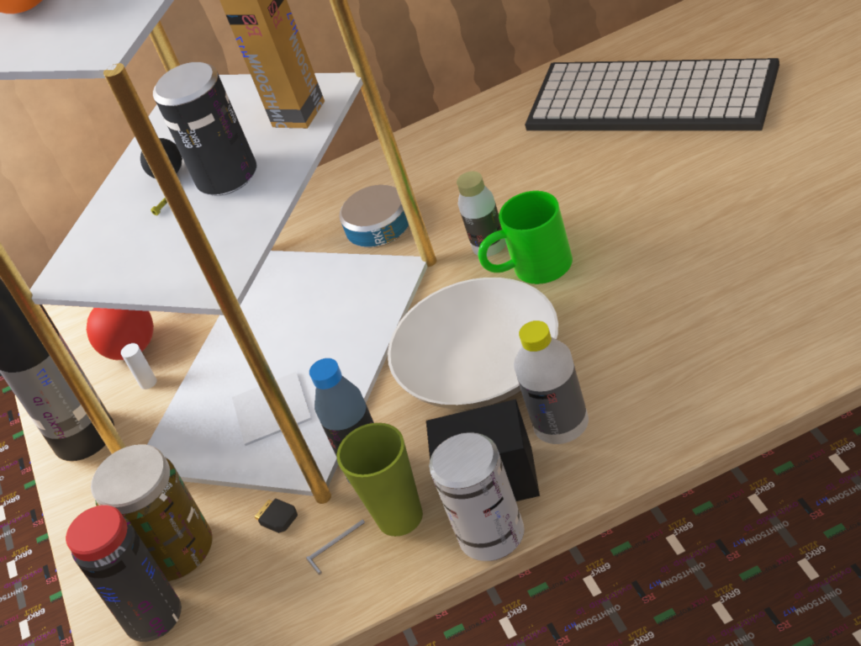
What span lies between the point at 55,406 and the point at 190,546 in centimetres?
24.8

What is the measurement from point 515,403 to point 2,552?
5.246 ft

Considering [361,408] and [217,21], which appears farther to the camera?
[217,21]

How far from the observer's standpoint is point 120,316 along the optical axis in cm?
172.2

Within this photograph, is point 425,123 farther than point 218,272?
Yes

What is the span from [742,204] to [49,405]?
81.1 centimetres

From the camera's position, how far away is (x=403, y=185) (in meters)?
1.662

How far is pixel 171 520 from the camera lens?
1.451 metres

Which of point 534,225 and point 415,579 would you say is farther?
point 534,225

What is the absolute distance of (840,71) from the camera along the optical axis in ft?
5.930

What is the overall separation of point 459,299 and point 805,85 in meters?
0.529

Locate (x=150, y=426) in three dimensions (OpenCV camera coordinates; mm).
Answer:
(-321, 118, 1677)

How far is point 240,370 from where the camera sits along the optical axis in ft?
5.550

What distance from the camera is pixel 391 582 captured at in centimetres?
143.2

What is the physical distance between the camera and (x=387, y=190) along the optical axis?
71.46 inches

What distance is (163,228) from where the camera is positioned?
146.0 centimetres

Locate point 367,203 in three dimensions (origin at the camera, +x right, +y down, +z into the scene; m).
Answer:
(-0.078, -0.147, 1.806)
